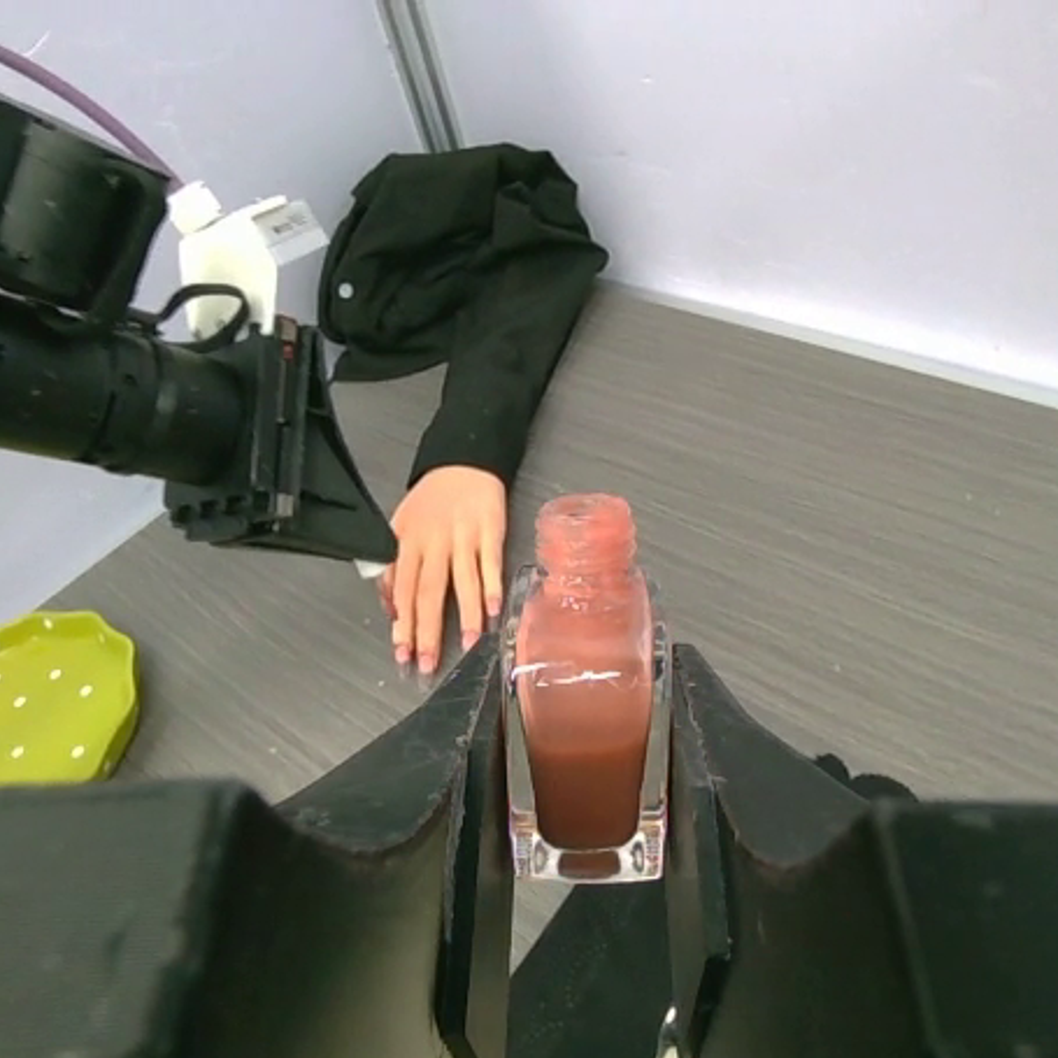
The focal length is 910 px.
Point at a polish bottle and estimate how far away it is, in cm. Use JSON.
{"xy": [587, 649], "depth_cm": 10.7}
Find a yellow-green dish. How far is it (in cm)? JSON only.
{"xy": [29, 703], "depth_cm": 59.0}
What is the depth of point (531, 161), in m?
0.806
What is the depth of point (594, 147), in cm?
78.0
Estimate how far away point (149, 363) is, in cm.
35.5
